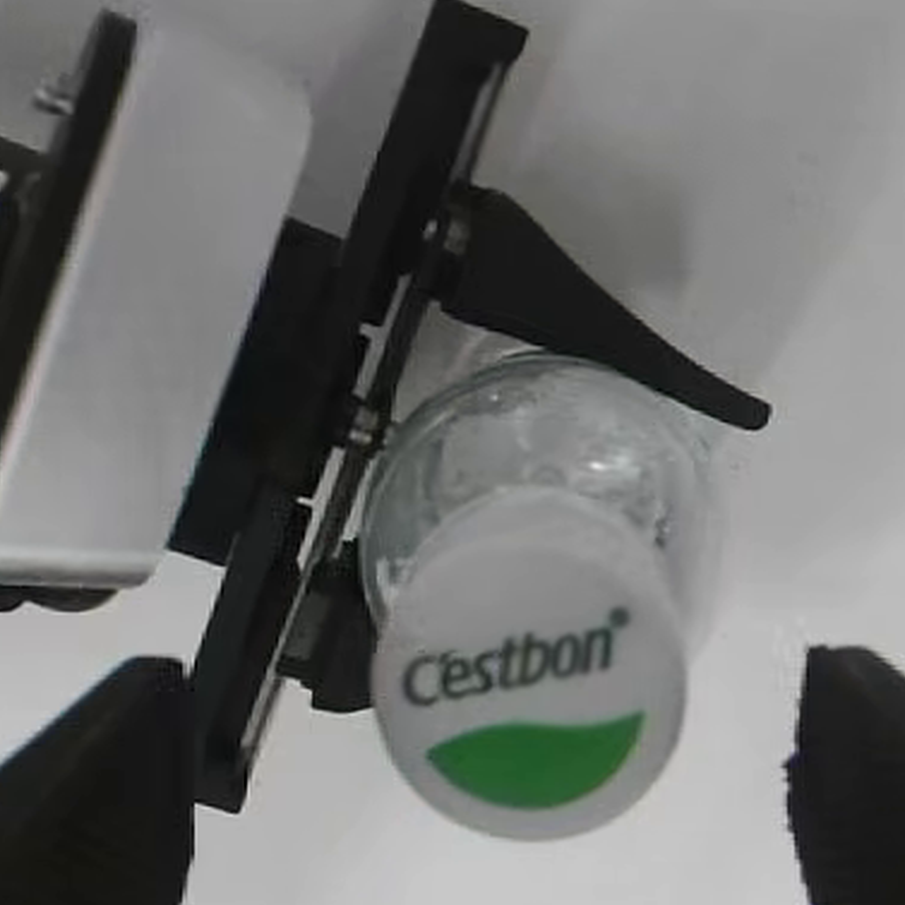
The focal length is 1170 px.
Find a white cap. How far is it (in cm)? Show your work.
Position in the image: (531, 670)
Edges: (460, 822), (613, 515)
Apparent size = sqrt((613 - 460)^2 + (822 - 515)^2) = 343 px
Real size ≈ 3.4 cm
Distance from the camera = focal length * real size / apparent size = 1170 * 3.4 / 343 = 11.6 cm
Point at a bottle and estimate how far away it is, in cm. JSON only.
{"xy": [536, 548], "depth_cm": 11.5}
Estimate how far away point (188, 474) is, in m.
0.14
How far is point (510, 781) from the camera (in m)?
0.11
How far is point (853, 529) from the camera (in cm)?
28.4
